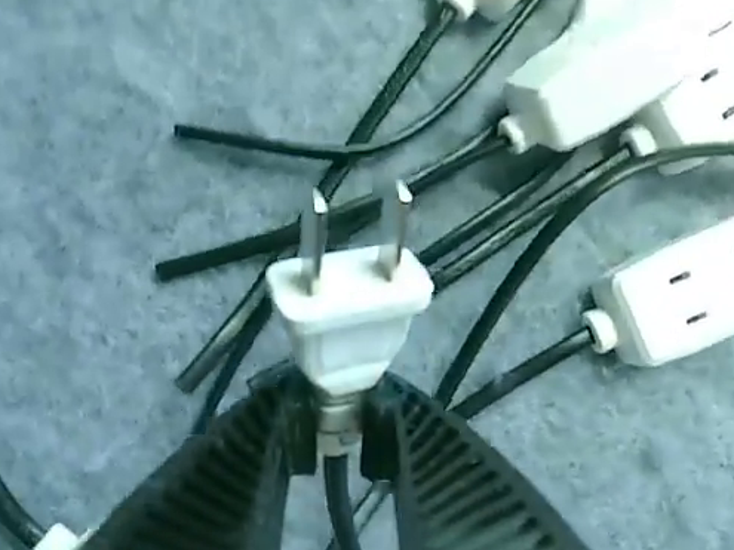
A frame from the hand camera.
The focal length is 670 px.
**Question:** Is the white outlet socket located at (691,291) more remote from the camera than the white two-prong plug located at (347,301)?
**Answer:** Yes

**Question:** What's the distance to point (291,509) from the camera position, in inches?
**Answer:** 7.3 in

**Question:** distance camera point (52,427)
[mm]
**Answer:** 182 mm

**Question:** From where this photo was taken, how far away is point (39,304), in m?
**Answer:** 0.184 m

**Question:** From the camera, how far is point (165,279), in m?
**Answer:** 0.187 m

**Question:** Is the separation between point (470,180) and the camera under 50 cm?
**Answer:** Yes

